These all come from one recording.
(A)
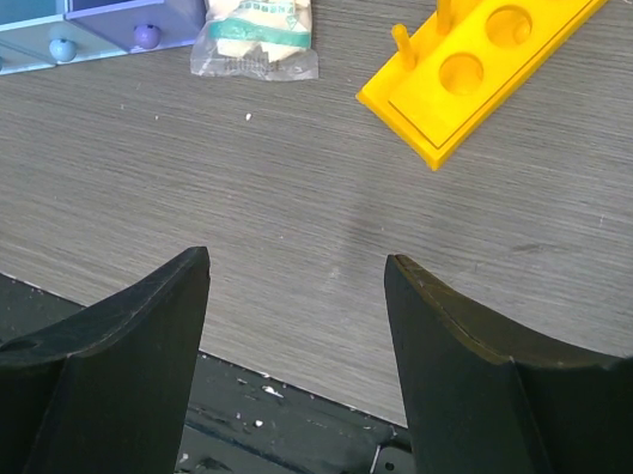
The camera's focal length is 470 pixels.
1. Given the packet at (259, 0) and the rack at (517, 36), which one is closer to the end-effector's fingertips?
rack
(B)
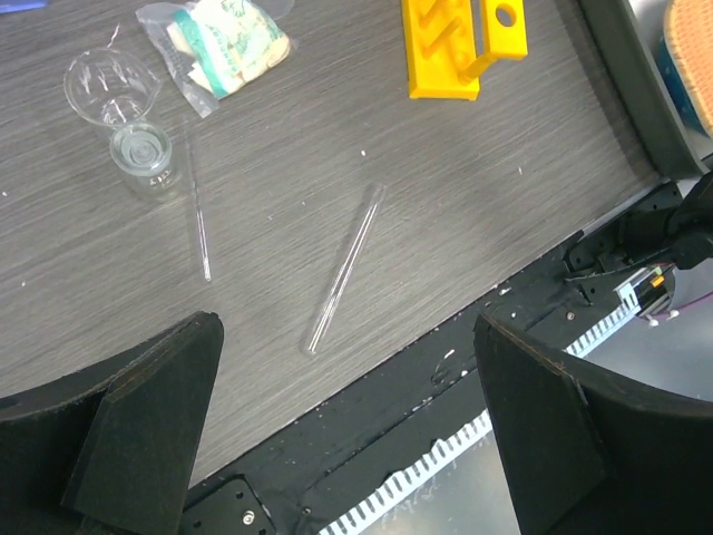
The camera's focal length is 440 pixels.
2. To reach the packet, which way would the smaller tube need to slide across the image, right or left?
left
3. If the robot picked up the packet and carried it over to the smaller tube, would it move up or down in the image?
down
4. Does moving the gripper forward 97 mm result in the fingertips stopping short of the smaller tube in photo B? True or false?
True.
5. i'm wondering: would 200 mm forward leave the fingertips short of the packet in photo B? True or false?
True.
